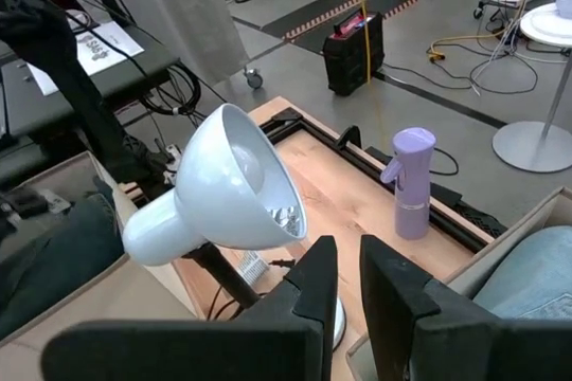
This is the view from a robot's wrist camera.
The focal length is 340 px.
Q: What distance along the pointing axis separates the jaws from the denim at pixel x=569, y=276?
A) 99 mm
B) 156 mm
C) 246 mm
D) 386 mm
A: B
Q: Where's the denim at pixel x=569, y=276 relative to the claw, left or right?
A) left
B) right
A: B
Q: Vertically, in the tool's frame, how far is it from the tool tip's line to the denim at pixel x=569, y=276?
A) up 118 mm
B) down 118 mm
A: B
